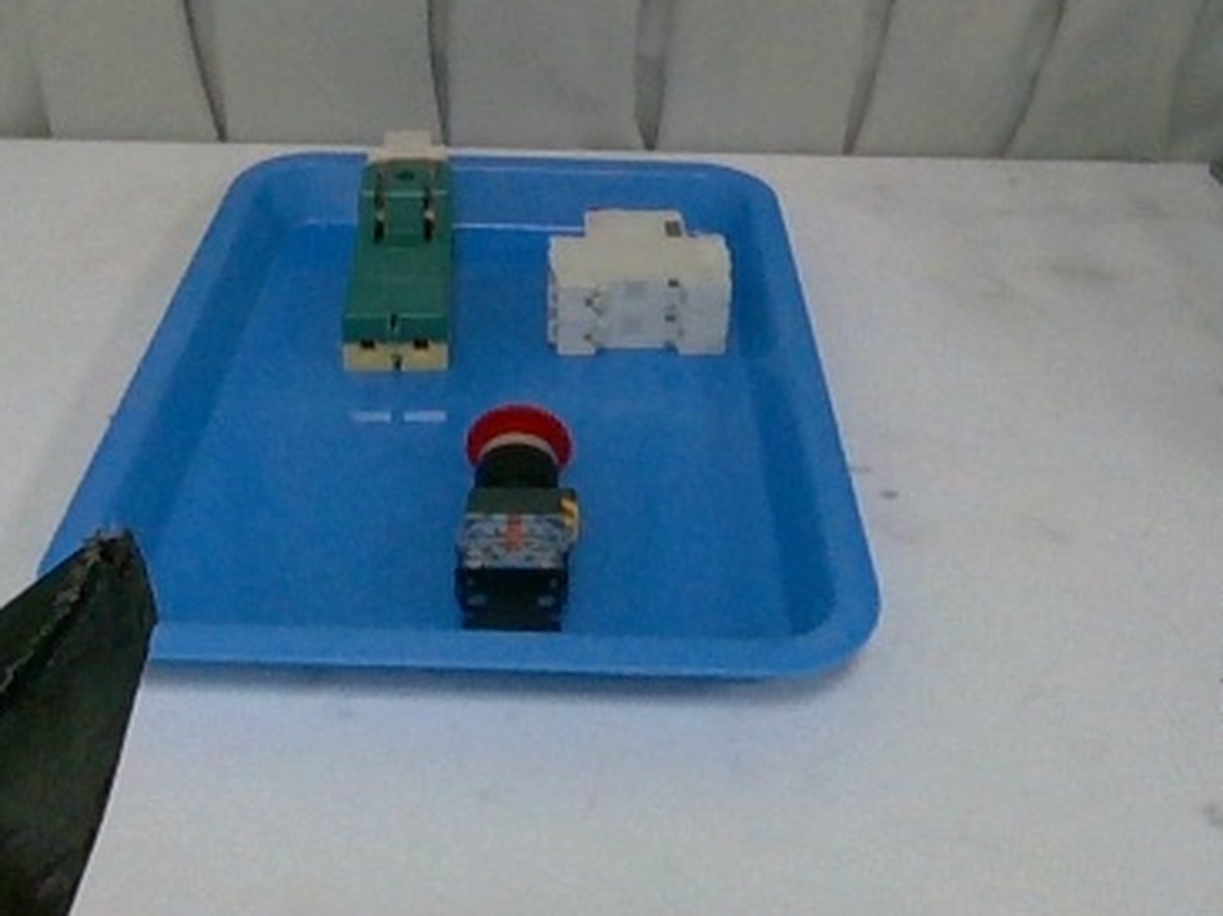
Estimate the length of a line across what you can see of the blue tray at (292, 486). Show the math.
Physical size: about 26.2 cm
Edge pixels: (123, 403), (834, 424)
Size in pixels = sqrt((834 - 123)^2 + (424 - 403)^2) = 711 px
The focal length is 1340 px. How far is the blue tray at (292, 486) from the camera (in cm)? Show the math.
Distance = focal length * physical size / size in pixels = 1340 * 26.2 / 711 = 49.4 cm
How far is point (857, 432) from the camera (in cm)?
53.9
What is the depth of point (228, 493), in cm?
49.9
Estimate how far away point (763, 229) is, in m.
0.623
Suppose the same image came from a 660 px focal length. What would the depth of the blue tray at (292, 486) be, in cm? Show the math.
Distance = focal length * physical size / size in pixels = 660 * 26.2 / 711 = 24.3 cm
